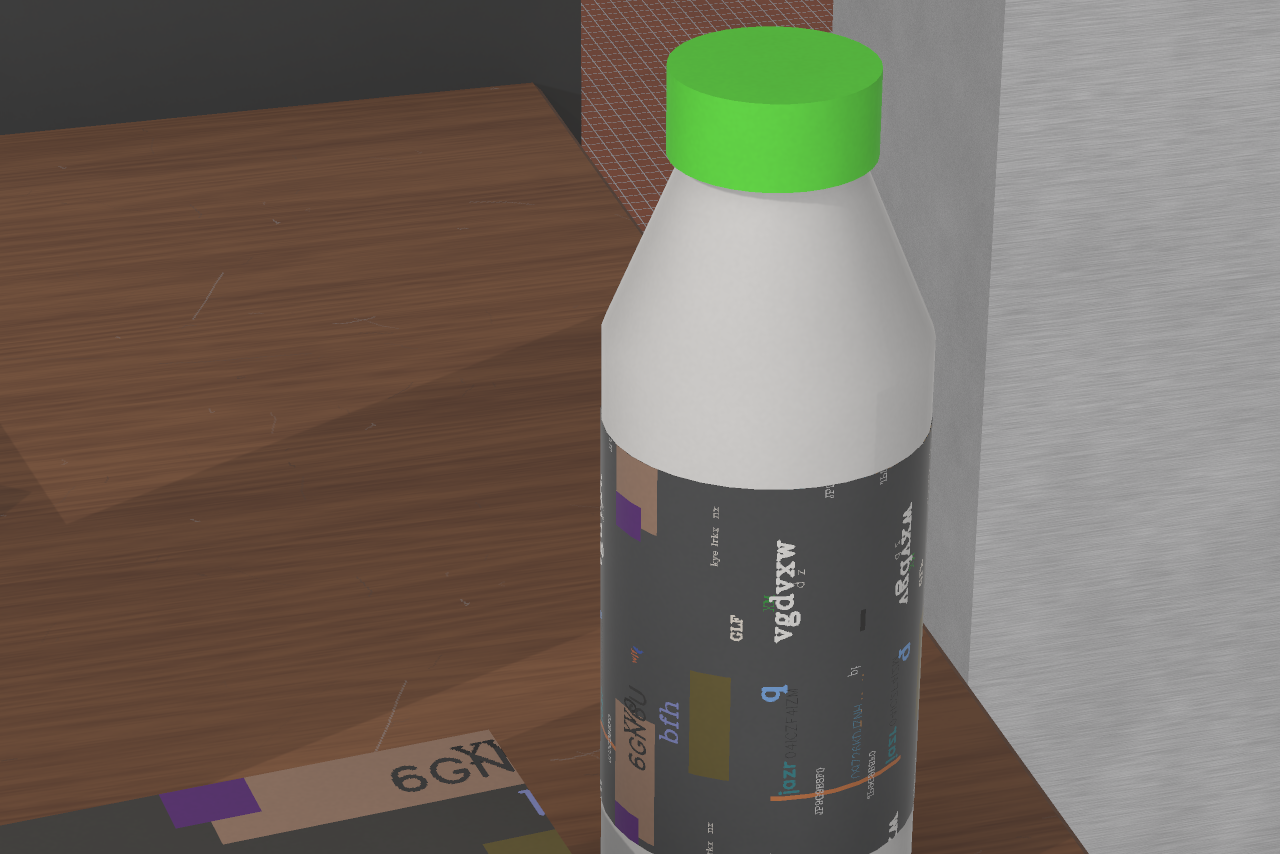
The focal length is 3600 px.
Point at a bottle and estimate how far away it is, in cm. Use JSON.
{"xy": [764, 471], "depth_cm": 50.1}
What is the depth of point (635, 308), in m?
0.507
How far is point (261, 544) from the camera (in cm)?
65.3
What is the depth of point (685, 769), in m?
0.526
